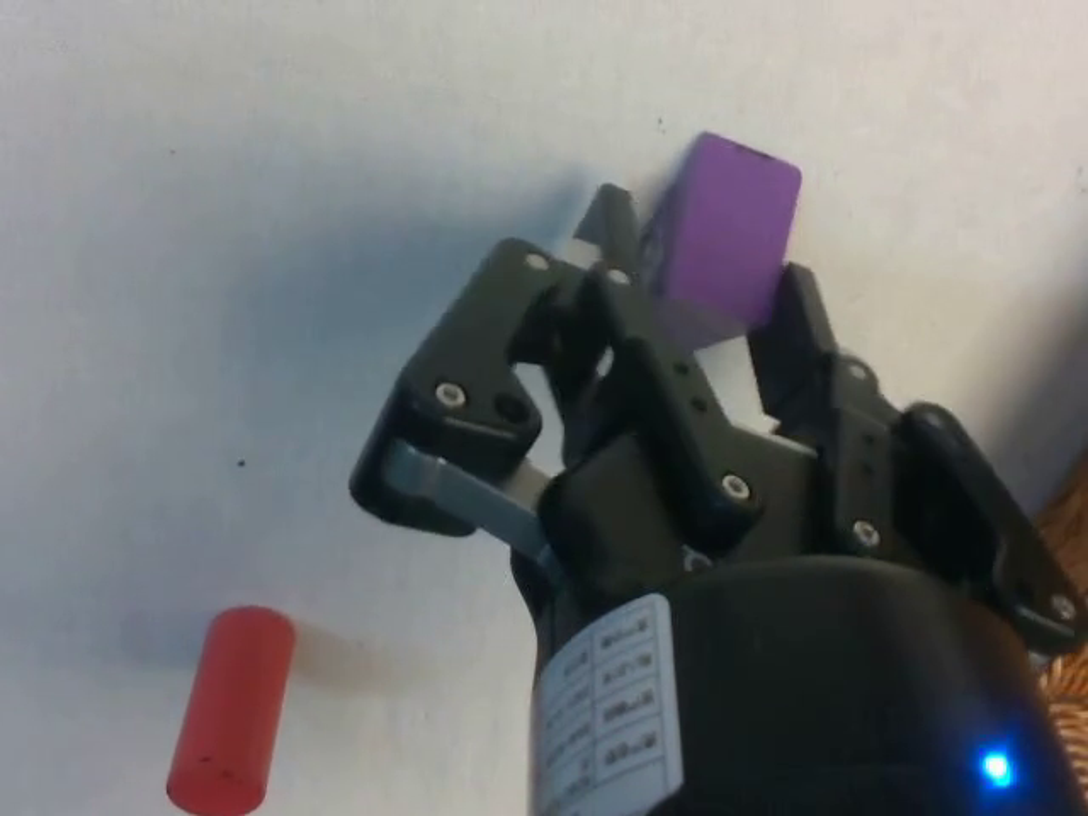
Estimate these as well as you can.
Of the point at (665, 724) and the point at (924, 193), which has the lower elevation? point at (924, 193)
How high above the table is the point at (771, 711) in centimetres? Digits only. 17.1
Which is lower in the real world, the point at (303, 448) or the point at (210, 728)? point at (303, 448)
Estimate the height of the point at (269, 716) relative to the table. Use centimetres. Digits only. 3.8
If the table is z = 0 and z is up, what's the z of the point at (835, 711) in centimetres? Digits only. 17.2
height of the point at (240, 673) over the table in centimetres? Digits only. 2.8
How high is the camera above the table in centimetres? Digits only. 23.1
